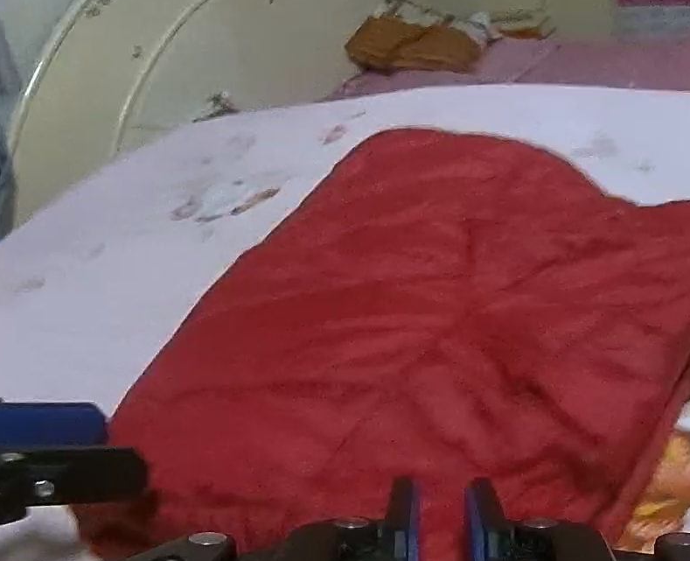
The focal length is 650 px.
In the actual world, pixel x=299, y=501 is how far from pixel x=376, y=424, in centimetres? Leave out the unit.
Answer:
3.5
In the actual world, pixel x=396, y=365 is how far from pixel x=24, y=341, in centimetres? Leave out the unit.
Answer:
39.0
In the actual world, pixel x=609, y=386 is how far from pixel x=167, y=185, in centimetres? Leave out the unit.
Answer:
60.0
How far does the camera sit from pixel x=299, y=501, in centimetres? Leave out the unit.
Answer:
18.7
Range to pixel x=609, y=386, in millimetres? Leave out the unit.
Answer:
187
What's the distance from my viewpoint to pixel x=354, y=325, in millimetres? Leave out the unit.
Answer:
240
